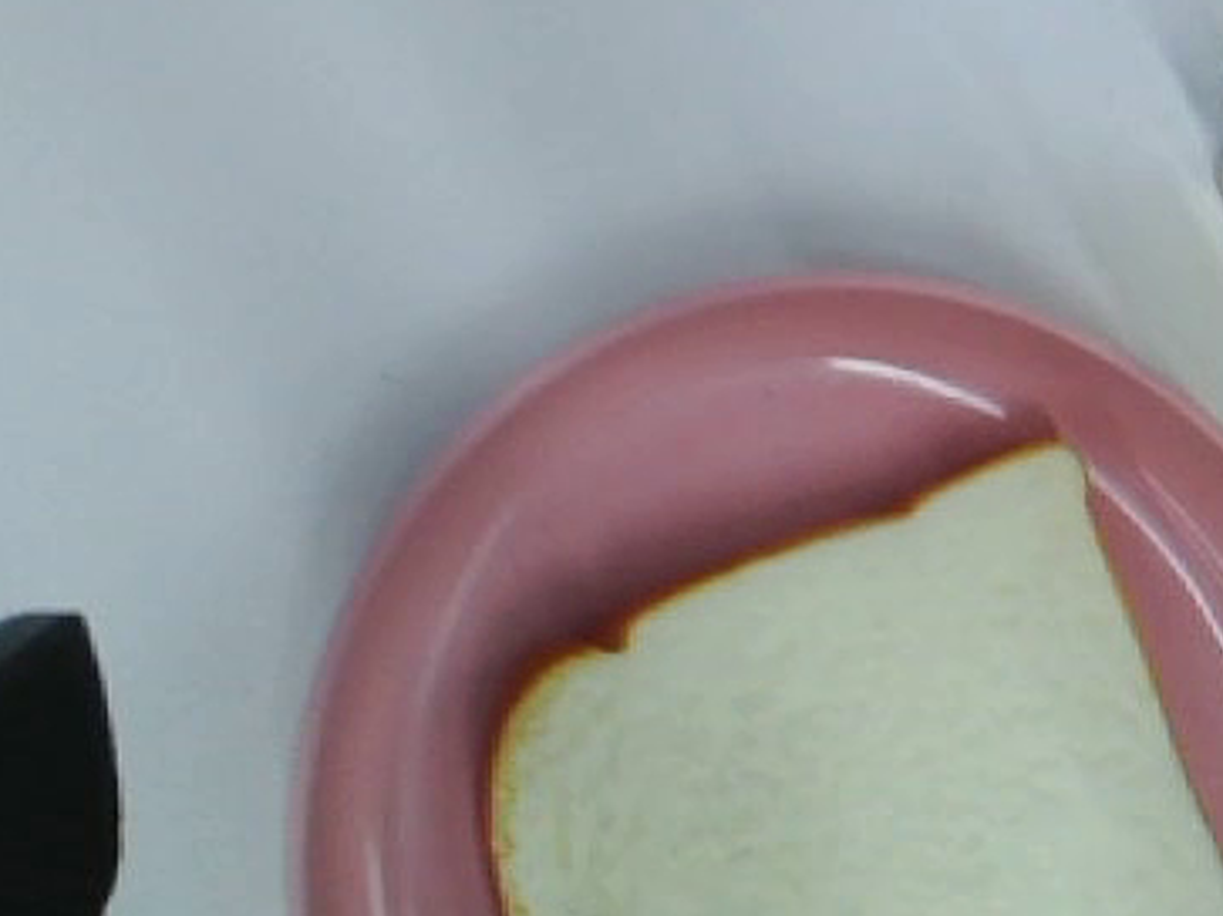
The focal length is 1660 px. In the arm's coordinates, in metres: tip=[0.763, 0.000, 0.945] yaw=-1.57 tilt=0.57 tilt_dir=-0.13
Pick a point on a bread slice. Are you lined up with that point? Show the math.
Bread slice: at (847, 836)
Going straight down, the gripper lands at: (659, 655)
Offset right in the picture ≈ 0.036 m
Offset up in the picture ≈ -0.032 m
Picture right, in the arm's axes = (cos(yaw), sin(yaw)) = (cos(-1.57), sin(-1.57)) = (0.001, -1.000)
Picture up, in the arm's axes = (-sin(yaw), cos(yaw)) = (1.000, 0.001)
Move = offset right × picture right + offset up × picture up = 0.036 × (0.001, -1.000) + (-0.032) × (1.000, 0.001) = (-0.032, -0.036) m
Target = tip + move = (0.763, 0.000) + (-0.032, -0.036) = (0.731, -0.036) m
Length of the move = √((-0.032)² + (-0.036)²) = 0.048 m
Lined up (within 0.02 m)? 0.048 ≥ 0.02, so no
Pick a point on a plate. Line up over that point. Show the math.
Plate: at (753, 415)
Going straight down, the gripper lands at: (659, 655)
Offset right in the picture ≈ 0.019 m
Offset up in the picture ≈ 0.048 m
Picture right, in the arm's axes = (cos(yaw), sin(yaw)) = (cos(-1.57), sin(-1.57)) = (0.001, -1.000)
Picture up, in the arm's axes = (-sin(yaw), cos(yaw)) = (1.000, 0.001)
Move = offset right × picture right + offset up × picture up = 0.019 × (0.001, -1.000) + 0.048 × (1.000, 0.001) = (0.048, -0.019) m
Target = tip + move = (0.763, 0.000) + (0.048, -0.019) = (0.811, -0.019) m
Length of the move = √(0.048² + (-0.019)²) = 0.052 m
Lined up before moving (within 0.02 m)? 0.052 ≥ 0.02, so no
